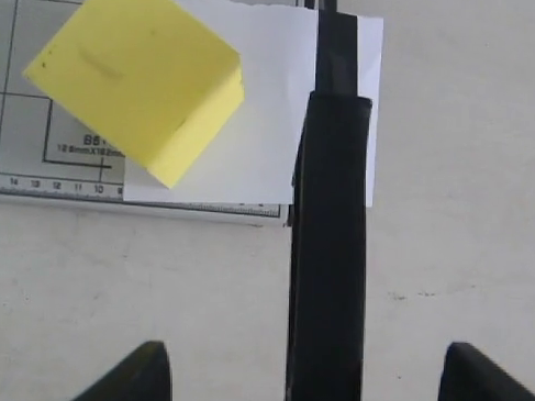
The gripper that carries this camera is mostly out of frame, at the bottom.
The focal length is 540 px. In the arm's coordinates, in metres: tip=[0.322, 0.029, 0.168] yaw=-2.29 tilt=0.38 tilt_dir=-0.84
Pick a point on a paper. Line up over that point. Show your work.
Paper: at (275, 37)
Going straight down, the gripper lands at: (304, 369)
Error right in the image: about -0.009 m
Error up in the image: about 0.138 m
Image right, in the arm's axes = (cos(yaw), sin(yaw)) = (cos(-2.29), sin(-2.29)) = (-0.659, -0.752)
Image up, in the arm's axes = (-sin(yaw), cos(yaw)) = (0.752, -0.659)
Move = error right * image right + error up * image up = -0.009 * (-0.659, -0.752) + 0.138 * (0.752, -0.659) = (0.110, -0.084) m
Goal = tip + move = (0.322, 0.029) + (0.110, -0.084) = (0.432, -0.055) m
Distance to move = sqrt(0.110^2 + (-0.084)^2) = 0.138 m
Already lined up (within 0.02 m)? 0.138 >= 0.02, so no
